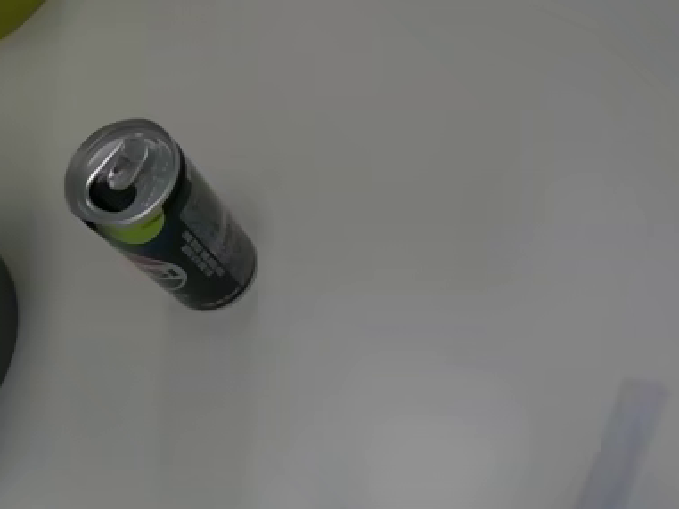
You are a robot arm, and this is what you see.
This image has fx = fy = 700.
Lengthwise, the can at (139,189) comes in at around 11.0 cm.
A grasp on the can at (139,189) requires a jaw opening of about 4.9 cm.
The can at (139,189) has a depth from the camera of 29.2 cm.
